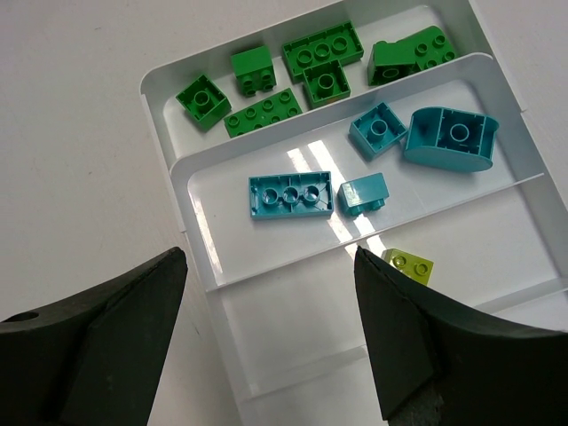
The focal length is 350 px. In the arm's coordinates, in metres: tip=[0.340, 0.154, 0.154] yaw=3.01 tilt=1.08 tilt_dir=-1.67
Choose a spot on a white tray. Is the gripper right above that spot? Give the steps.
White tray: at (277, 277)
Going straight down, the gripper lands at: (286, 269)
Offset right in the image ≈ -0.007 m
Offset up in the image ≈ -0.006 m
Image right, in the arm's axes = (cos(yaw), sin(yaw)) = (cos(3.01), sin(3.01)) = (-0.991, 0.131)
Image up, in the arm's axes = (-sin(yaw), cos(yaw)) = (-0.131, -0.991)
Move = offset right * image right + offset up * image up = -0.007 * (-0.991, 0.131) + (-0.006) * (-0.131, -0.991) = (0.008, 0.005) m
New position = tip + move = (0.340, 0.154) + (0.008, 0.005) = (0.348, 0.159) m
Distance to move = sqrt(0.008^2 + 0.005^2) = 0.009 m
Lined up (within 0.02 m)? 0.009 < 0.02, so yes
